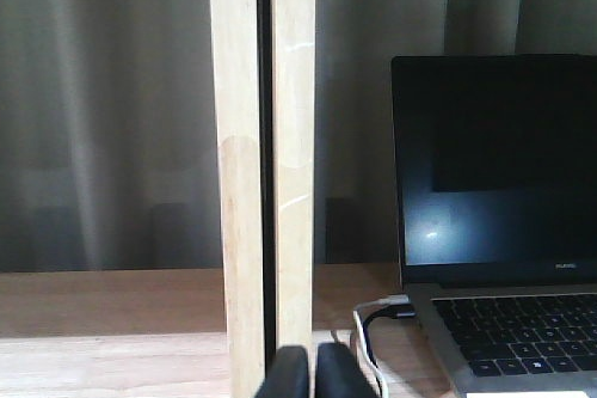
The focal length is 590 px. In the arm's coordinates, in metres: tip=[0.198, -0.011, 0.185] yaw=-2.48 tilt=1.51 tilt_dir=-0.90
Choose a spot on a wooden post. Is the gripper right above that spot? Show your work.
Wooden post: pixel (294, 155)
Spot straight below the gripper: (310, 383)
Offset right in the image ~ -0.004 m
Offset up in the image ~ 0.156 m
Image right, in the arm's axes = (cos(yaw), sin(yaw)) = (cos(-2.48), sin(-2.48)) = (-0.789, -0.614)
Image up, in the arm's axes = (-sin(yaw), cos(yaw)) = (0.614, -0.789)
Move = offset right * image right + offset up * image up = -0.004 * (-0.789, -0.614) + 0.156 * (0.614, -0.789) = (0.099, -0.121) m
Target = tip + move = (0.198, -0.011) + (0.099, -0.121) = (0.297, -0.132) m
Length of the move = sqrt(0.099**2 + (-0.121)**2) = 0.156 m
Lined up (within 0.02 m)? 0.156 >= 0.02, so no
